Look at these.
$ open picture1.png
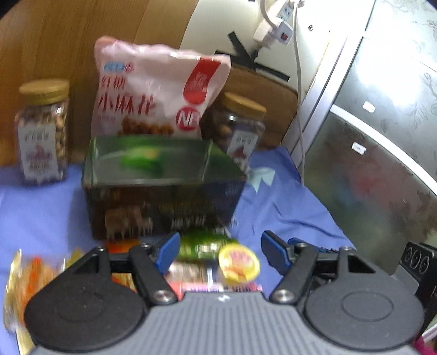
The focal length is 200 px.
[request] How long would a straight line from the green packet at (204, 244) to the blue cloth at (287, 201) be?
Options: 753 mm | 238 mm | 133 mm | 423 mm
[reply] 238 mm
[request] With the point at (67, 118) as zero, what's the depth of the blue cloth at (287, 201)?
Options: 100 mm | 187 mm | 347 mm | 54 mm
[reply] 187 mm
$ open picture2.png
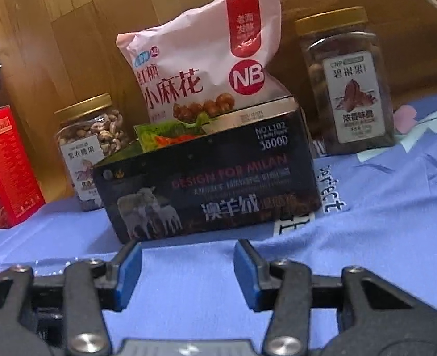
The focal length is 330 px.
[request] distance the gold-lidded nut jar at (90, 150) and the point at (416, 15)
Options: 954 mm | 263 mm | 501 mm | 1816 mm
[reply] 501 mm
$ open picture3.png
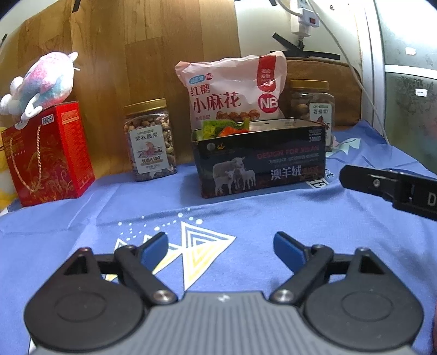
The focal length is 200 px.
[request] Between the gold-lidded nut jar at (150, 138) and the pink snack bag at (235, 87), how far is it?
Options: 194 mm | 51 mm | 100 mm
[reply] 194 mm
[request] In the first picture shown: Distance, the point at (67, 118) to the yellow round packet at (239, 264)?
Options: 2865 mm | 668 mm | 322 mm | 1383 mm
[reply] 322 mm
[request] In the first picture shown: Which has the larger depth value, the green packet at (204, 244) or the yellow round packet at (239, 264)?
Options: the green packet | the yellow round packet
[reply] the green packet
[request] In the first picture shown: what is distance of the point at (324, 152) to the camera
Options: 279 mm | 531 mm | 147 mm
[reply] 531 mm
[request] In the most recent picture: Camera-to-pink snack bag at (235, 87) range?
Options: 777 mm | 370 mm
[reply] 370 mm
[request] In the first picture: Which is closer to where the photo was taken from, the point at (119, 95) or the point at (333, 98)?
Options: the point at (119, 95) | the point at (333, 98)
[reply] the point at (119, 95)
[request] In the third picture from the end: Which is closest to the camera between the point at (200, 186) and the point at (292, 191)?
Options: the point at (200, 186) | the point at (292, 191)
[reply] the point at (200, 186)
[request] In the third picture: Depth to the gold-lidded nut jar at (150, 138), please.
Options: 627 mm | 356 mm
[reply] 356 mm
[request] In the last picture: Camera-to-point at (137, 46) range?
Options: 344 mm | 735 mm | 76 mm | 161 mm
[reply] 344 mm
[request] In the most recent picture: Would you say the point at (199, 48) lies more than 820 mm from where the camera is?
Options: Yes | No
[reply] No
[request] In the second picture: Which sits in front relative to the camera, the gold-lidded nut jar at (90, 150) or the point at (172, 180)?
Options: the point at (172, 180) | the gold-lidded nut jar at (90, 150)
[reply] the point at (172, 180)
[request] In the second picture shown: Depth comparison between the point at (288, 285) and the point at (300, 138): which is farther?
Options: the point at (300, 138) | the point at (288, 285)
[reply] the point at (300, 138)
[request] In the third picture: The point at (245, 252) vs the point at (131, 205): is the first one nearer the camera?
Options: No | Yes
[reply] Yes
